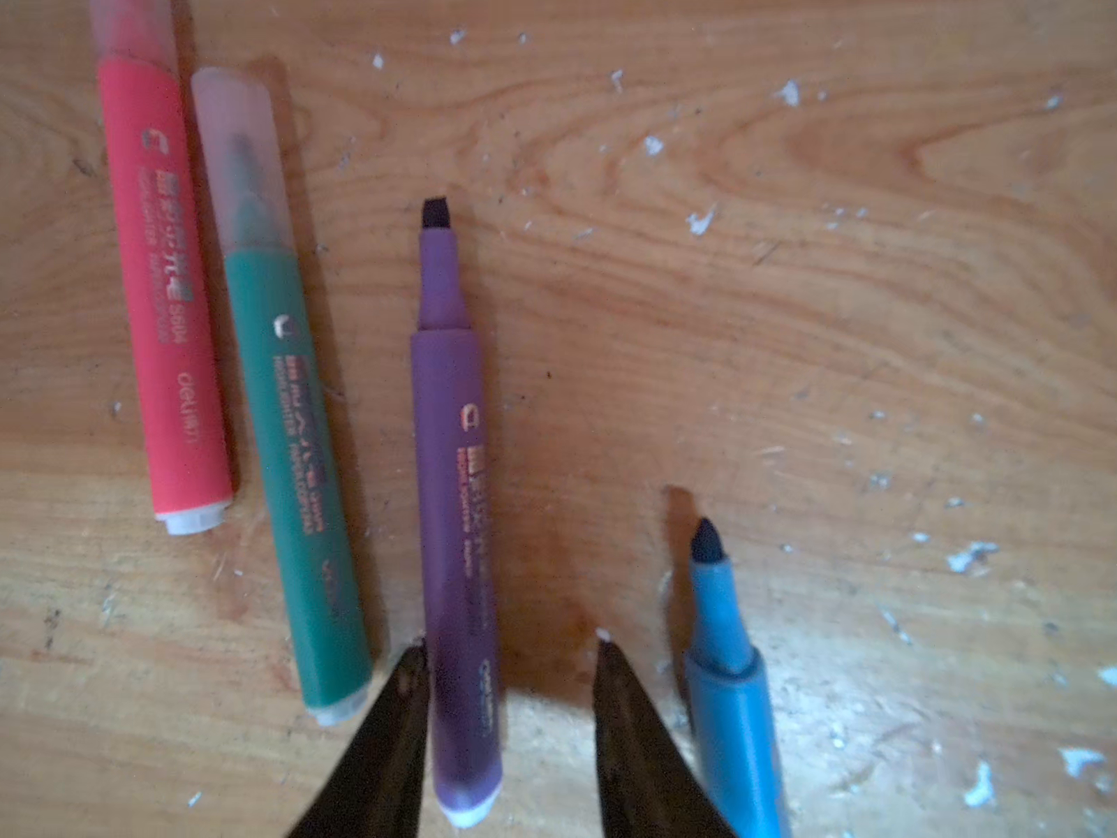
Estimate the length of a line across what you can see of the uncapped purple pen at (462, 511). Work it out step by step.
Actual size ≈ 1.4 cm
Endpoints: (419, 514), (488, 510)
Apparent size = √((488 − 419)² + (514 − 510)²) = 69 px
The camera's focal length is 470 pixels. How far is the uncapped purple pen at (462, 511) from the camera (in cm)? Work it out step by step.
Depth = focal length × actual size ÷ apparent size = 470 × 1.4 ÷ 69 = 9.5 cm
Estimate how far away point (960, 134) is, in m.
0.09
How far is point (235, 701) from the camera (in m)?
0.12
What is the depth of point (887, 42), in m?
0.09
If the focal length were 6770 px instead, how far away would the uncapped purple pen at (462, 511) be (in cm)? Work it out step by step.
Depth = focal length × actual size ÷ apparent size = 6770 × 1.4 ÷ 69 = 137.4 cm
